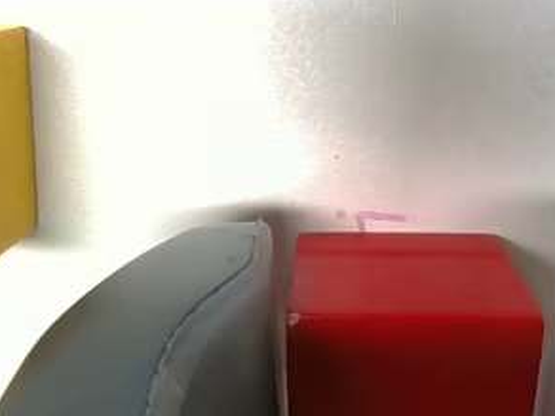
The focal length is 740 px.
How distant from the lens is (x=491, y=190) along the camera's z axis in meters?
0.15

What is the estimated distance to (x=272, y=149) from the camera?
14.8cm

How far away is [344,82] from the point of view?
0.14 m

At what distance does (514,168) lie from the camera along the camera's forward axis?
14.6cm

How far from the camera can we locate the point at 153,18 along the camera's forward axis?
14.3cm

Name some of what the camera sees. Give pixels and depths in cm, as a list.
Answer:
- red cube [415, 375]: 11.5 cm

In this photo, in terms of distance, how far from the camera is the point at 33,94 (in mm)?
148

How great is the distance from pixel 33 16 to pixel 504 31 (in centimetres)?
8.7

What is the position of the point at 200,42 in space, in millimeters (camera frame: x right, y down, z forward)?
(-14, -31, 143)

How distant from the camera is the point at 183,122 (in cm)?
14.8

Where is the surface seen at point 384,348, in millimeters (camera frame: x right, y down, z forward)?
(17, 22, 114)

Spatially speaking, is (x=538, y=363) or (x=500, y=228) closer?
(x=538, y=363)

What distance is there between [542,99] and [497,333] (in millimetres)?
51

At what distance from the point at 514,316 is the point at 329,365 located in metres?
0.03

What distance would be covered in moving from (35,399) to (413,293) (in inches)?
2.45

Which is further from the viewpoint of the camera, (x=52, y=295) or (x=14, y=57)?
(x=52, y=295)

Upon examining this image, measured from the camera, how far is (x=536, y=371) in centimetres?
11.3

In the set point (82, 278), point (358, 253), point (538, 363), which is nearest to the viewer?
point (538, 363)
